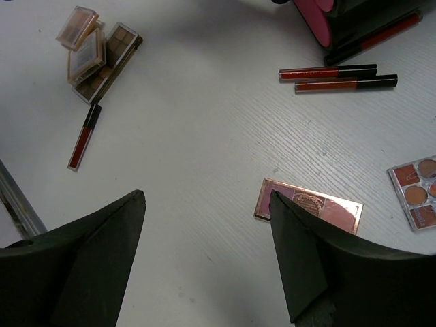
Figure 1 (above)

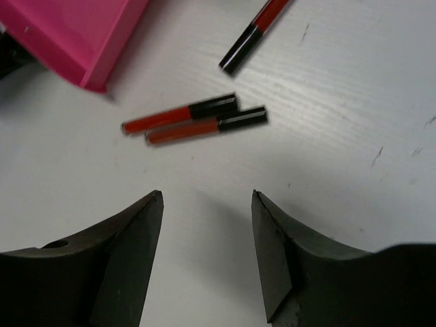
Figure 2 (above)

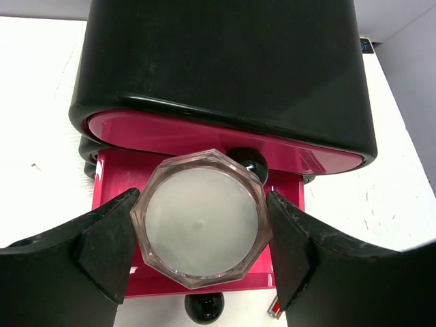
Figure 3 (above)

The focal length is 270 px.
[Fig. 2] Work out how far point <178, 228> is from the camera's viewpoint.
Approximately 23.6 centimetres

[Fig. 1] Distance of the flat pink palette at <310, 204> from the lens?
Approximately 28.7 centimetres

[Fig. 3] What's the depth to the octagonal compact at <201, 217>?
Approximately 12.4 centimetres

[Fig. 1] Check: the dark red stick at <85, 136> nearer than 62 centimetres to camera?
Yes

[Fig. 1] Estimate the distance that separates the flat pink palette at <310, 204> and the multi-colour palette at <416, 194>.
Approximately 10.2 centimetres

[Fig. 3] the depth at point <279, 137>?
Approximately 14.4 centimetres

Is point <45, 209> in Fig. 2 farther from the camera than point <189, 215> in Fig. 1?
No

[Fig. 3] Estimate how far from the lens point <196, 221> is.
Approximately 12.3 centimetres

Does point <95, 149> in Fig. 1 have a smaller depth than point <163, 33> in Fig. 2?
No

